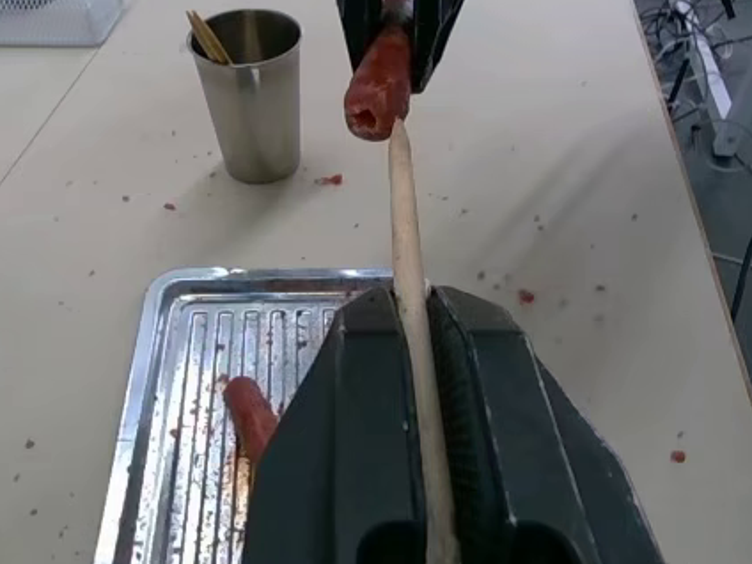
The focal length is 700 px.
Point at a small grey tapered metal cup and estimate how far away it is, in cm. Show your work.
Pixel: (250, 94)
Edges: (244, 9), (244, 181)
Span in pixels = 181 - 9 = 172 px
Physical span ≈ 9.4 cm
Distance = focal length · physical span / span in pixels = 700 · 9.4 / 172 = 38.3 cm
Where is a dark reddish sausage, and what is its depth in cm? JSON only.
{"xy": [376, 100], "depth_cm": 16.0}
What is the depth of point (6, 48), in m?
0.522
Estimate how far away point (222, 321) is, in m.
0.323
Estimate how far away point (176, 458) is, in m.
0.273
